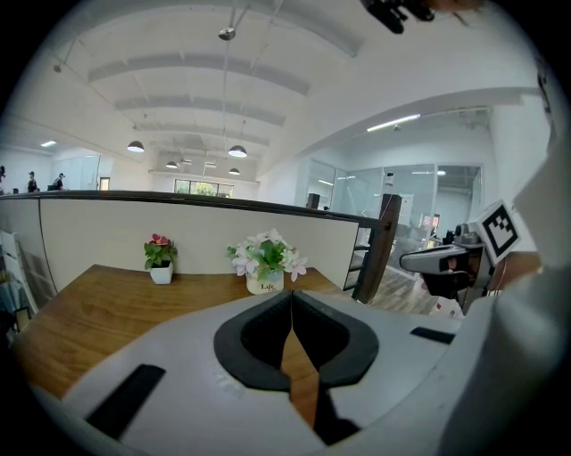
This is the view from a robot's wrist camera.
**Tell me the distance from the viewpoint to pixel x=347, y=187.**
12.8 ft

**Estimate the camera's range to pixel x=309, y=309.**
0.3 ft

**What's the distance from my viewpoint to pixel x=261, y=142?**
13.5 ft

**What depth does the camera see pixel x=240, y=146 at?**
10.6 ft

